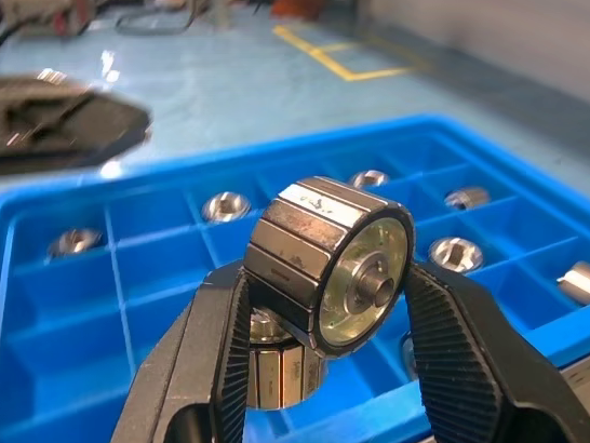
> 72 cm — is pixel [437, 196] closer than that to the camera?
yes
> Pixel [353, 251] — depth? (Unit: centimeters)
roughly 8.6 cm
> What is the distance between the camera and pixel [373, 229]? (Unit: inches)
roughly 3.5 in
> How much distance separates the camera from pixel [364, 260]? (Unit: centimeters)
roughly 8.8 cm
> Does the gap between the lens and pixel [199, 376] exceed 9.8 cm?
no
